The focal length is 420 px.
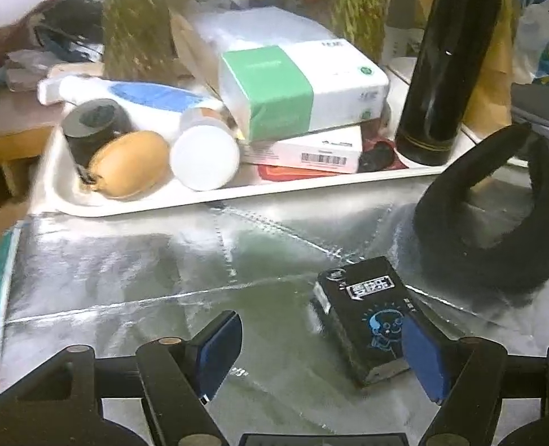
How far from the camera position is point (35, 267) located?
0.903 ft

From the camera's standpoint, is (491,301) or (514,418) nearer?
(514,418)

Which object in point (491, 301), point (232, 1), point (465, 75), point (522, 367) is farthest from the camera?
point (232, 1)

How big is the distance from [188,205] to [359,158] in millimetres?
152

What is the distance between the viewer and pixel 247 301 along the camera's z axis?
0.884 feet

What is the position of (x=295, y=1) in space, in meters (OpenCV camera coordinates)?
(0.031, -0.423, 0.722)

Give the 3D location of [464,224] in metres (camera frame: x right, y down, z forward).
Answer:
(0.168, 0.001, 0.346)

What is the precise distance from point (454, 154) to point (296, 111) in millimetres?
189

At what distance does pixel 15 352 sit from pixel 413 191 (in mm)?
349

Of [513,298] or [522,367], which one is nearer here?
[522,367]

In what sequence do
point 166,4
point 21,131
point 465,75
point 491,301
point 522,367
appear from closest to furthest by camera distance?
point 522,367, point 491,301, point 465,75, point 166,4, point 21,131

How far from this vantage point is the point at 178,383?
8.2 centimetres

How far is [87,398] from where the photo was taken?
0.07 meters

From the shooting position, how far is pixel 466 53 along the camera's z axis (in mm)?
331

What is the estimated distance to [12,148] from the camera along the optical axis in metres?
0.57

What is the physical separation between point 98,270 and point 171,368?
0.22 metres

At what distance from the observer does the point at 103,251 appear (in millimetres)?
292

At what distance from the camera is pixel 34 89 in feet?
1.78

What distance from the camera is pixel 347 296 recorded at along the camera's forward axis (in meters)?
0.24

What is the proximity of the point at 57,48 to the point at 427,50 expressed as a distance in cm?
54.9

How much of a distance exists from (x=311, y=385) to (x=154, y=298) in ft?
0.38

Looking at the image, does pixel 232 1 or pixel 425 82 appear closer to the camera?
pixel 425 82

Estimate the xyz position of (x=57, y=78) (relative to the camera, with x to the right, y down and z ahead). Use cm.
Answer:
(-25.1, -16.2, 41.2)
